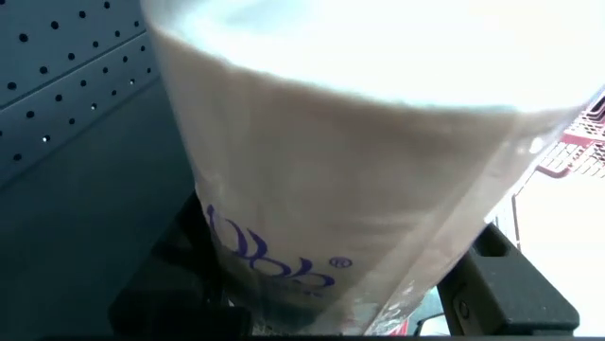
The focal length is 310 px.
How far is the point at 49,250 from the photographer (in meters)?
0.219

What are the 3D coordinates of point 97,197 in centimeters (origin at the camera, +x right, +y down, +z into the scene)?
(-16.7, 2.0, 24.9)

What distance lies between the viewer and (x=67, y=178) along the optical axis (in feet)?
0.842

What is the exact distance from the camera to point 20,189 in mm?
244

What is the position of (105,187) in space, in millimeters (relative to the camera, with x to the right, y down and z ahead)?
(-164, 12, 256)

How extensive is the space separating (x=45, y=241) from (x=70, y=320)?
0.067 meters

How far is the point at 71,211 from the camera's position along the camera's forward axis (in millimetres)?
240

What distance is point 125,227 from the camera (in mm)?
235

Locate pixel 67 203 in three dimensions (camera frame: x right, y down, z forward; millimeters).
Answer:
(-187, 24, 244)

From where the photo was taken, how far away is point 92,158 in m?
0.269

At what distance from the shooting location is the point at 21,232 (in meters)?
0.225

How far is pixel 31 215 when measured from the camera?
23.4 centimetres

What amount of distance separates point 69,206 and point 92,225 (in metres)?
0.028

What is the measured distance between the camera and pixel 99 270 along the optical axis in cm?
21.4
